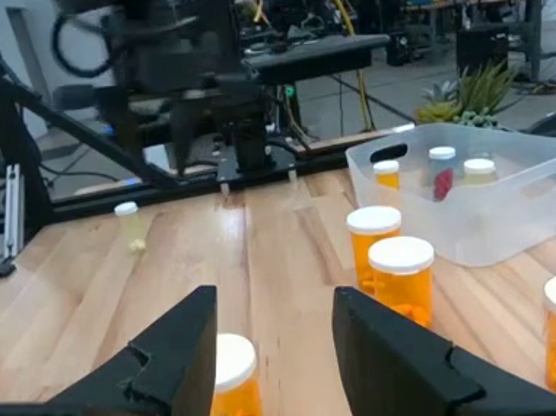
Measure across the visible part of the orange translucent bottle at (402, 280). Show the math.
Actual span ≈ 4.0 cm
Opposite edges: (376, 280), (433, 282)
Apparent span = √((433 − 376)² + (282 − 280)²) = 57 px
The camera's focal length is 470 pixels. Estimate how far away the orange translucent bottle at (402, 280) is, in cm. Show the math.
Depth = focal length × actual span ÷ apparent span = 470 × 4.0 ÷ 57 = 33.0 cm
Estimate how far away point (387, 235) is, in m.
0.389
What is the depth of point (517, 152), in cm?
47.6
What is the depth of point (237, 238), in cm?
57.8
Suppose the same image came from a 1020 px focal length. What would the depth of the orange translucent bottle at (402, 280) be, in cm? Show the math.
Depth = focal length × actual span ÷ apparent span = 1020 × 4.0 ÷ 57 = 71.6 cm
